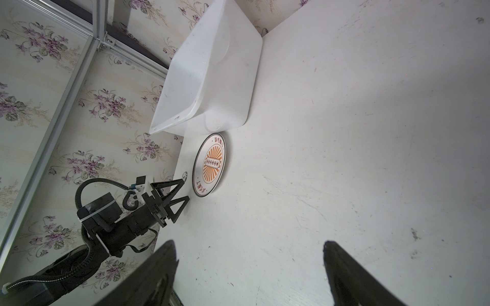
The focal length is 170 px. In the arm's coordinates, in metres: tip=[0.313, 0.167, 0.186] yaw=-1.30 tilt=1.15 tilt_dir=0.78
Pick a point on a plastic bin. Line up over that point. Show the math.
Plastic bin: at (203, 105)
Spot straight below the gripper: (357, 244)
Error right in the image ≈ -0.183 m
Error up in the image ≈ 0.237 m
Image right, in the arm's axes = (cos(yaw), sin(yaw)) = (cos(-1.30), sin(-1.30)) = (0.267, -0.964)
Image up, in the arm's axes = (-sin(yaw), cos(yaw)) = (0.964, 0.267)
Move = error right × image right + error up × image up = -0.183 × (0.267, -0.964) + 0.237 × (0.964, 0.267) = (0.180, 0.240) m
Goal = tip + move = (0.313, 0.167) + (0.180, 0.240) = (0.493, 0.407) m
Length of the move = √(0.180² + 0.240²) = 0.300 m
Lined up already (within 0.02 m)? 0.300 ≥ 0.02, so no
